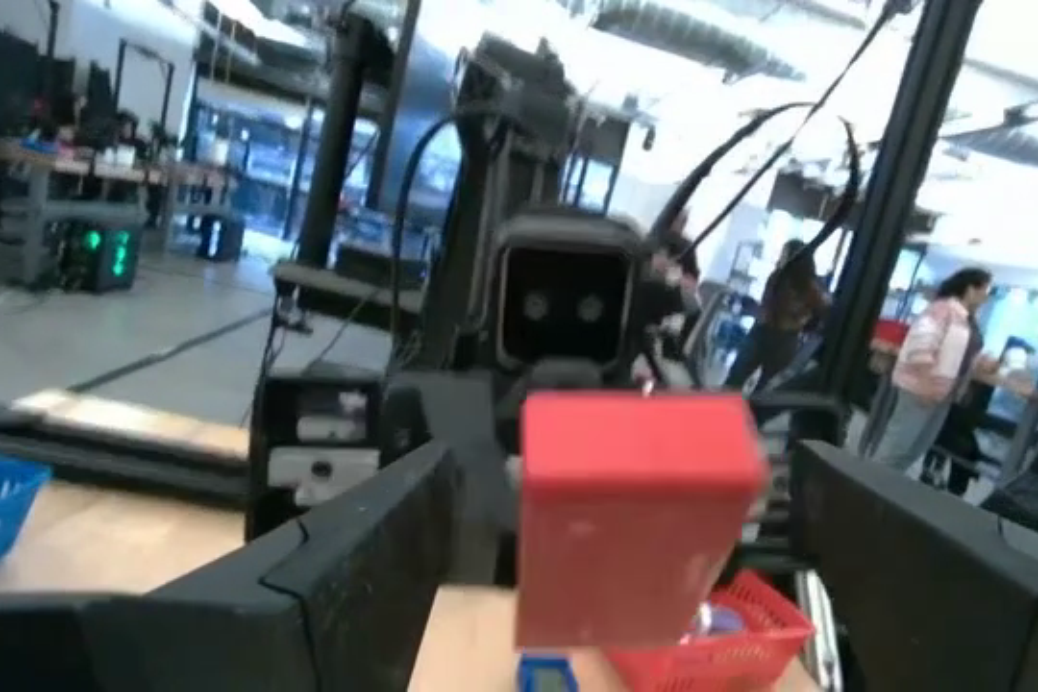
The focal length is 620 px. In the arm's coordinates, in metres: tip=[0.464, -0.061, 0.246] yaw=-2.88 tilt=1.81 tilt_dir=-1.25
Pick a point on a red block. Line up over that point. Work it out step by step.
Red block: pixel (644, 464)
Going straight down, the gripper lands at: (582, 609)
Offset right in the image ~ 0.000 m
Offset up in the image ~ -0.023 m (measured parallel to the ground, though from here the point appears above the landing spot)
Image right, in the arm's axes = (cos(yaw), sin(yaw)) = (cos(-2.88), sin(-2.88)) = (-0.966, -0.259)
Image up, in the arm's axes = (-sin(yaw), cos(yaw)) = (0.259, -0.966)
Move = offset right * image right + offset up * image up = 0.000 * (-0.966, -0.259) + (-0.023) * (0.259, -0.966) = (-0.006, 0.022) m
Target = tip + move = (0.464, -0.061) + (-0.006, 0.022) = (0.458, -0.039) m
Distance to move = sqrt((-0.006)**2 + 0.022**2) = 0.023 m
Already lined up (within 0.02 m)? 0.023 >= 0.02, so no
